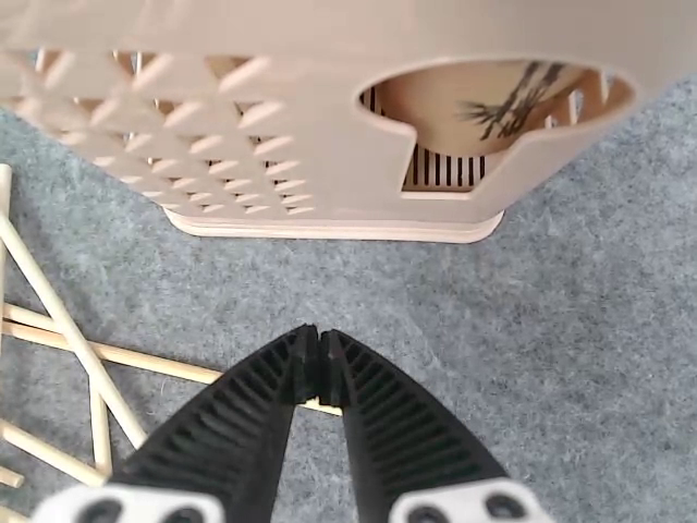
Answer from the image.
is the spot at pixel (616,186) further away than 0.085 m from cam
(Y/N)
Y
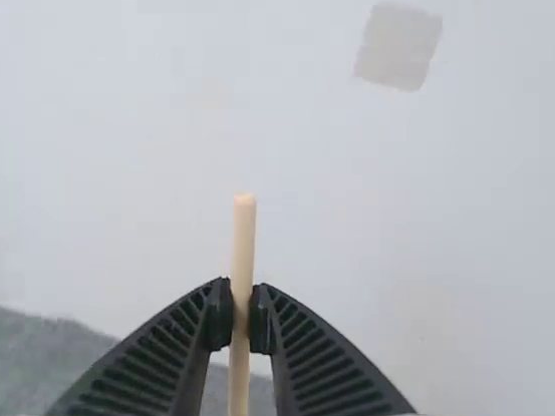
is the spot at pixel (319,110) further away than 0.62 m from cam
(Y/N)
N
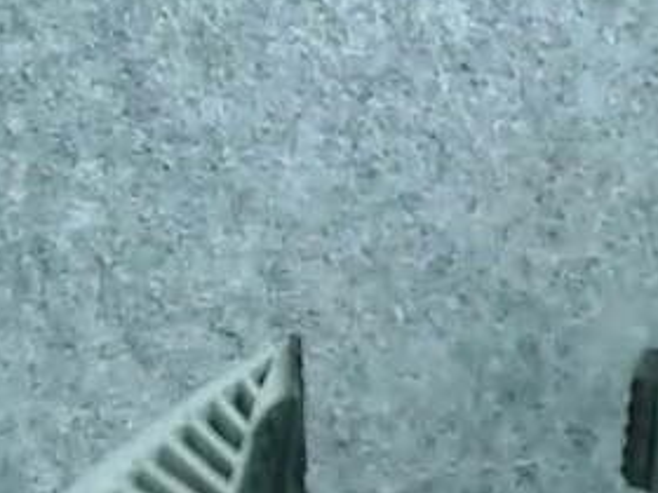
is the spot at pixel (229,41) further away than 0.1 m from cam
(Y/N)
Y
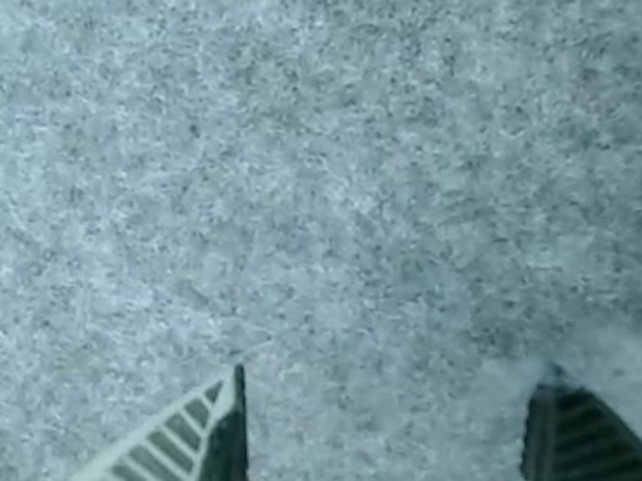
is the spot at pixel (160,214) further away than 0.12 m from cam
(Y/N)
Y
